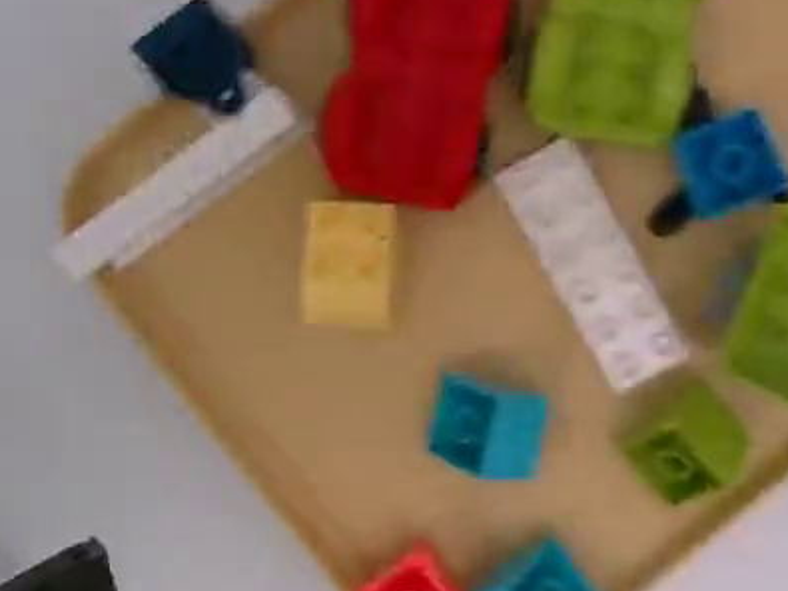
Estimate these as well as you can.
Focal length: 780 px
Along the viewing direction, how far away is the pale yellow block at x=352, y=264 (inches)? Roughly is fine. Answer in a sentence.

Seen from the camera, the pale yellow block at x=352, y=264 lies at a depth of 11 inches.

Give me the range from the camera to the white block at x=178, y=182. (in inches) Roughly is fine. Answer in a sentence.

The camera sees the white block at x=178, y=182 at a depth of 10 inches.

Is the pale yellow block at x=352, y=264's width bigger than 0.6 inches? (Y/N)

Y

